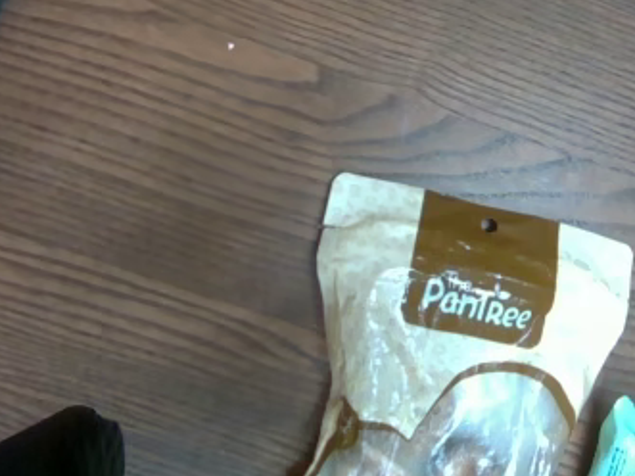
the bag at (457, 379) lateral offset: 2.1 cm right
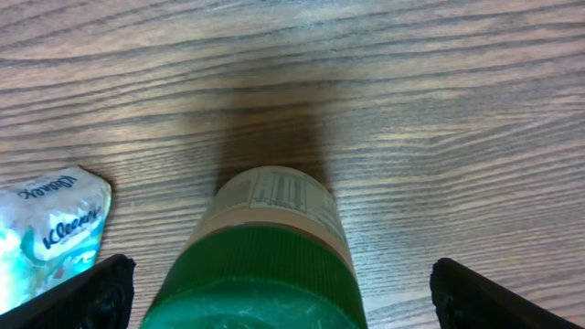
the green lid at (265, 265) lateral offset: 0.6 cm left
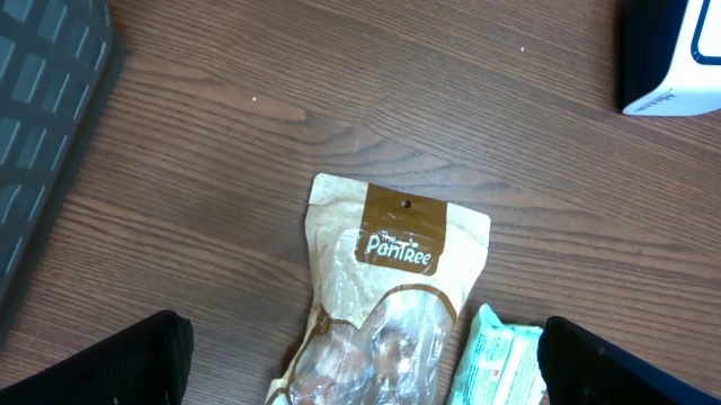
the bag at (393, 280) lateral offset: 2.5 cm right
